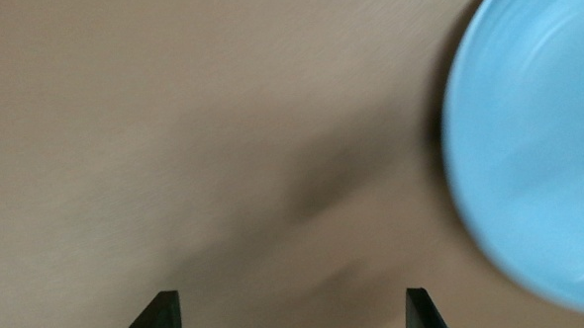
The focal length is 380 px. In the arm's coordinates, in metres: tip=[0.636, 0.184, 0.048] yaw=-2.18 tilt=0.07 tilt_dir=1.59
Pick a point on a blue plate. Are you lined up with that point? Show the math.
Blue plate: pixel (535, 164)
Going straight down, the gripper lands at: (304, 247)
Error right in the picture ≈ 0.122 m
Error up in the picture ≈ 0.046 m
Picture right, in the arm's axes = (cos(yaw), sin(yaw)) = (cos(-2.18), sin(-2.18)) = (-0.572, -0.820)
Picture up, in the arm's axes = (-sin(yaw), cos(yaw)) = (0.820, -0.572)
Move = error right × picture right + error up × picture up = 0.122 × (-0.572, -0.820) + 0.046 × (0.820, -0.572) = (-0.032, -0.126) m
New position = tip + move = (0.636, 0.184) + (-0.032, -0.126) = (0.604, 0.058) m
Distance to move = √((-0.032)² + (-0.126)²) = 0.130 m
Lined up (within 0.02 m)? 0.130 ≥ 0.02, so no
